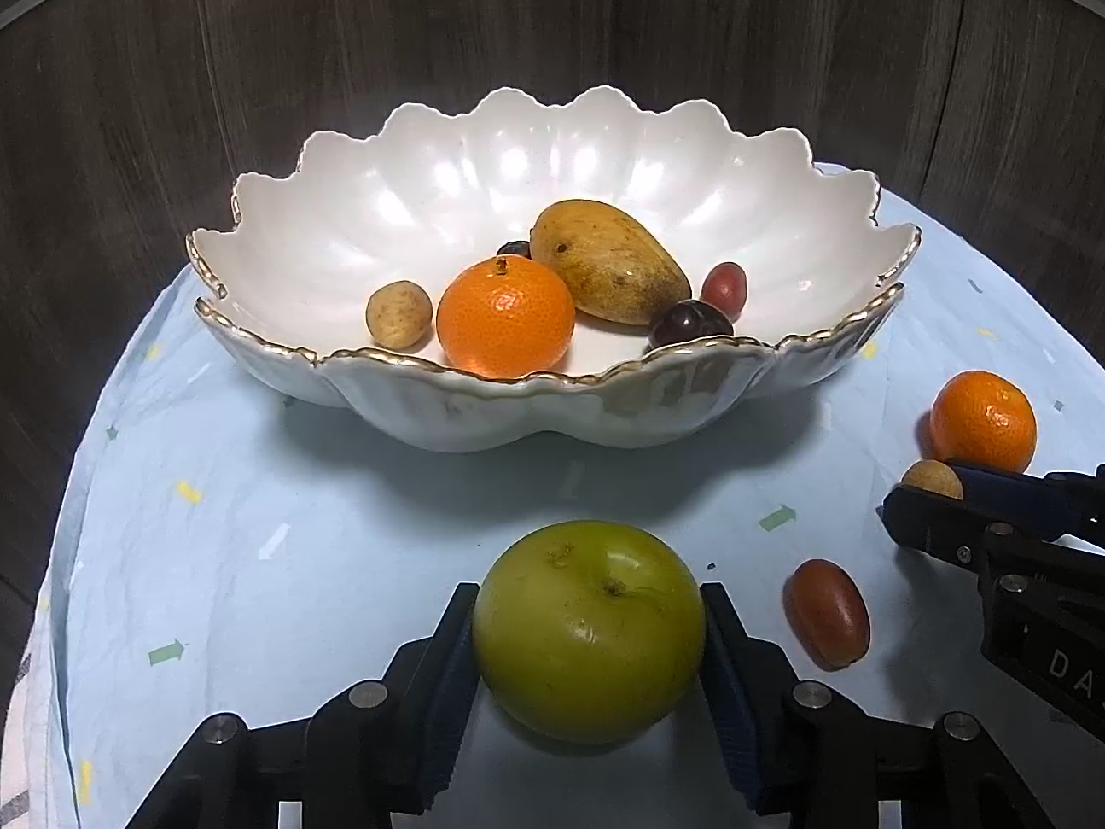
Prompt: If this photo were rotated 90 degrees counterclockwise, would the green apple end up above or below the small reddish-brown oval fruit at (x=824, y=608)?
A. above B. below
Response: B.

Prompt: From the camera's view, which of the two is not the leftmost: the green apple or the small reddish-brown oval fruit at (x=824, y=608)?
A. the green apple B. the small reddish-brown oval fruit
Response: B.

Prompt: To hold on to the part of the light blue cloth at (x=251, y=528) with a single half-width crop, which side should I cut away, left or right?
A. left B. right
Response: B.

